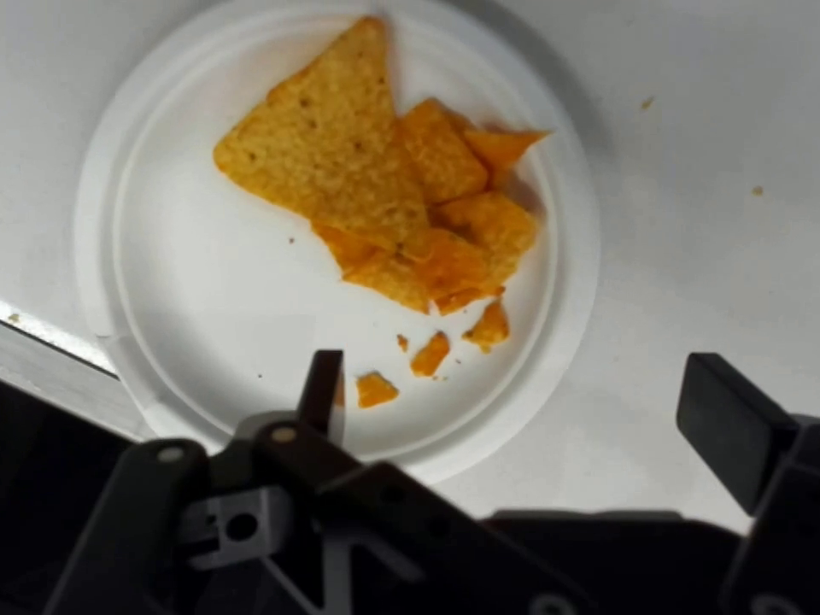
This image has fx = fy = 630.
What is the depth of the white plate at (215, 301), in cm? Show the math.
Physical span ~ 15.6 cm
Edges: (80, 190), (598, 265)
Apparent span = sqrt((598 - 80)**2 + (265 - 190)**2) = 523 px
Depth = focal length * physical span / apparent span = 630 * 15.6 / 523 = 18.8 cm
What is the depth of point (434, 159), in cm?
18.3
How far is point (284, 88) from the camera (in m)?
0.166
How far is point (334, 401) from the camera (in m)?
0.133
